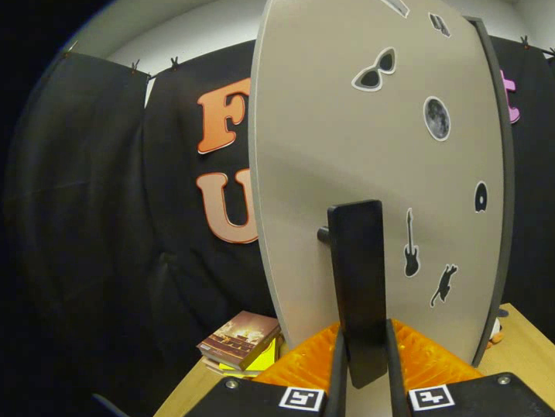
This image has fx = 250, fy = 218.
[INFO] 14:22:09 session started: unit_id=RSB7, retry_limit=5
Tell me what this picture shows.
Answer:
A gripper with orange fingers is at a black handle on a pale panel decorated with stickers such as a guitar, a cat and sunglasses, with black curtains, large letters and a stack of books behind it.
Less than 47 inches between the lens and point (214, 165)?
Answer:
yes
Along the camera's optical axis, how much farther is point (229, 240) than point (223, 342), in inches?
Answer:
11.3 inches
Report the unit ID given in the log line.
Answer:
The unit ID is RSB7.
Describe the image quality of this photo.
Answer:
The photo is evenly lit and reasonably clear, with strong fisheye distortion and dark corners.
